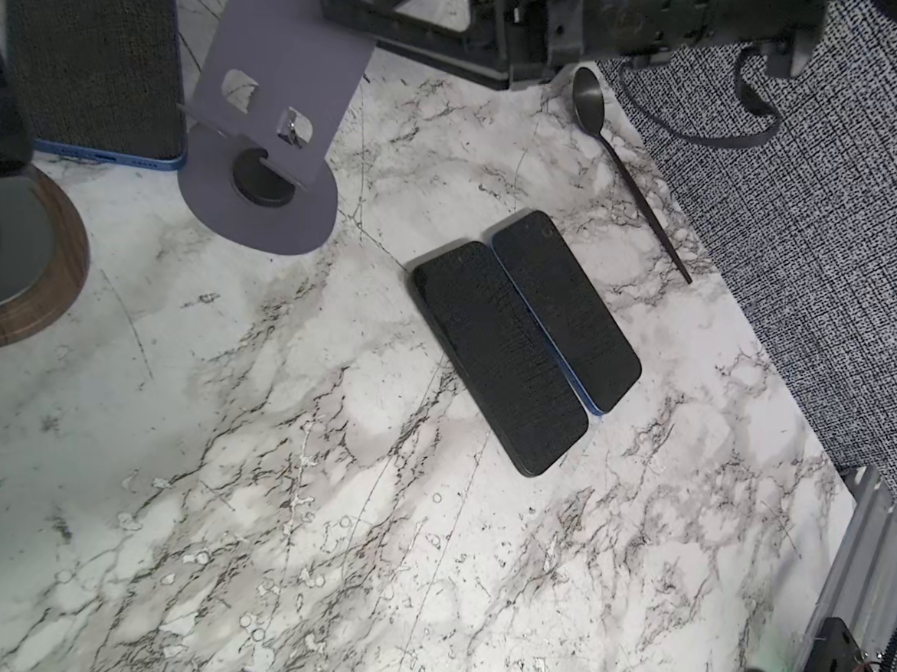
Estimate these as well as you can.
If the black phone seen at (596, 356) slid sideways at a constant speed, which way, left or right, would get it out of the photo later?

Left

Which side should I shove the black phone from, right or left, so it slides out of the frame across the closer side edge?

Left

